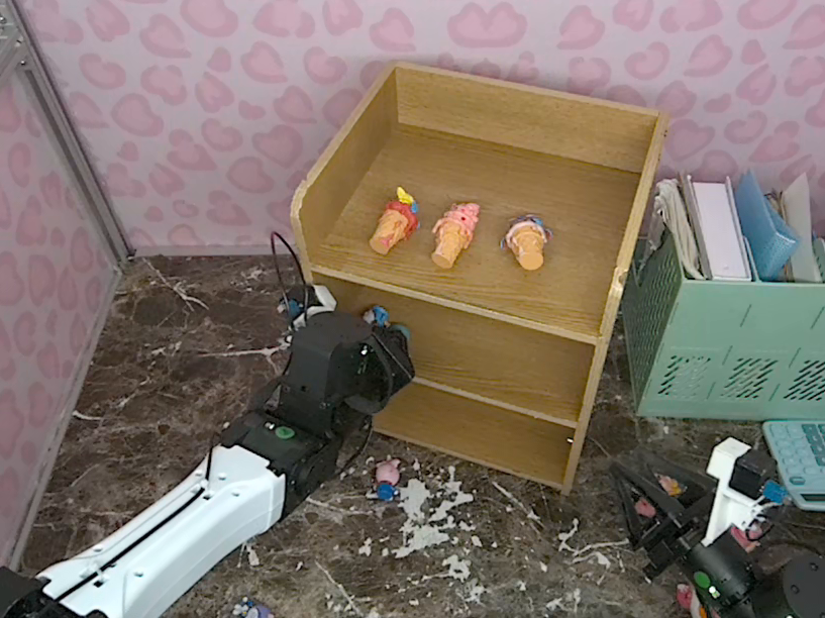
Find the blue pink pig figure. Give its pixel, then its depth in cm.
(388, 472), 95.3 cm
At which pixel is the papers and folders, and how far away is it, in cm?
(732, 228), 88.1 cm
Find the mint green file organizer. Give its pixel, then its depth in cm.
(701, 347), 90.9 cm
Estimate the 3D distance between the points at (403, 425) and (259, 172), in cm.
46.0
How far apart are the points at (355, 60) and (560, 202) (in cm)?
38.2
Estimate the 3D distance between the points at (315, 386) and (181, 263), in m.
0.697
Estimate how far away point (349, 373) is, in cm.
65.2
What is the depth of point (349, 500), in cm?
95.7
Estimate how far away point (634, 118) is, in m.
0.810
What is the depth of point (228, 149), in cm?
113.1
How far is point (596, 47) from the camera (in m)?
1.015
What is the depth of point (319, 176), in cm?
74.7
